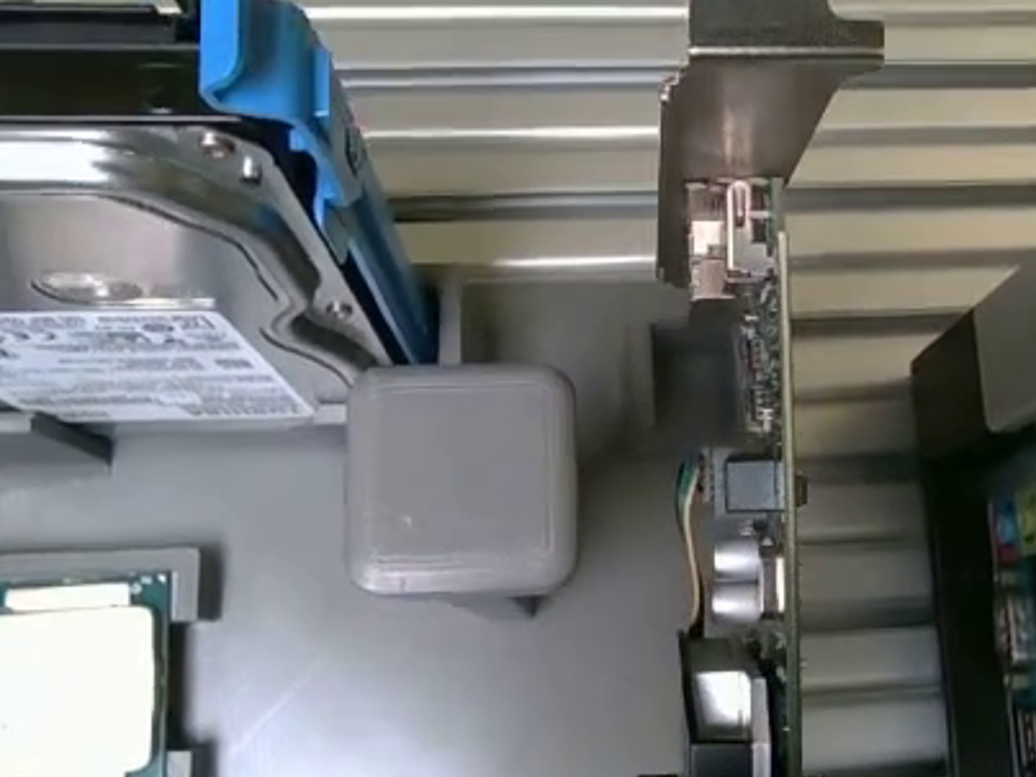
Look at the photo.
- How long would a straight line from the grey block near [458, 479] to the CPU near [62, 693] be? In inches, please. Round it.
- 6 in
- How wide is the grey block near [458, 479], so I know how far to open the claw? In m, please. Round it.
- 0.03 m
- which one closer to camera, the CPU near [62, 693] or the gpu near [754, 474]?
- the gpu
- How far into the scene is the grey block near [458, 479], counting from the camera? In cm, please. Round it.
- 12 cm
